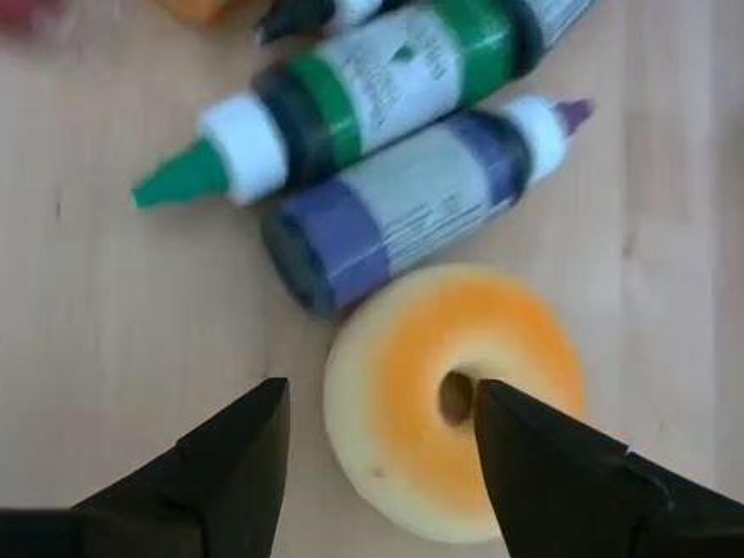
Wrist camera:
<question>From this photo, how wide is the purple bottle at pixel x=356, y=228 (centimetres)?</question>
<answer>Roughly 3.6 cm.</answer>
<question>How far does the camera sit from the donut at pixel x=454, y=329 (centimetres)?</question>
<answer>16.2 cm from the camera.</answer>
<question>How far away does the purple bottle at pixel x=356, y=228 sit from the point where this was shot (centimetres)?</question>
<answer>Close to 15.7 cm.</answer>
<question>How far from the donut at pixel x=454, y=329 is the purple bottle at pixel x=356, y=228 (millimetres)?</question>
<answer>Close to 42 mm.</answer>
